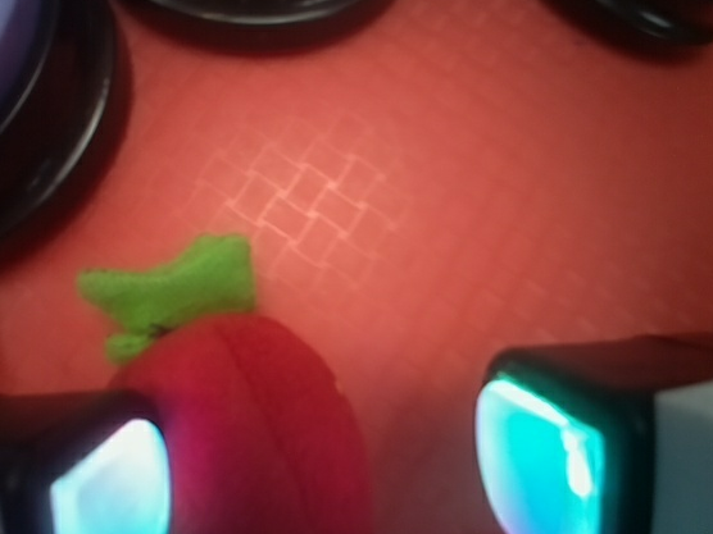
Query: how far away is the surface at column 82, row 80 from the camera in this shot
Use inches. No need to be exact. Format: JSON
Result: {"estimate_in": 3}
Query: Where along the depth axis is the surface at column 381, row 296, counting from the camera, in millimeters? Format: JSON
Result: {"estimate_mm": 99}
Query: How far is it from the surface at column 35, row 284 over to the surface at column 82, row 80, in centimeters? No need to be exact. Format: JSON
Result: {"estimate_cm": 4}
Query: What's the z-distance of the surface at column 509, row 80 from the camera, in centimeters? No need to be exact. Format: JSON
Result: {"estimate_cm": 11}
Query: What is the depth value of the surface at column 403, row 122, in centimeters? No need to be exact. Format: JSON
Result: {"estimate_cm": 11}
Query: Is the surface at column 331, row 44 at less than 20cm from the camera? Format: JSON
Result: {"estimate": true}
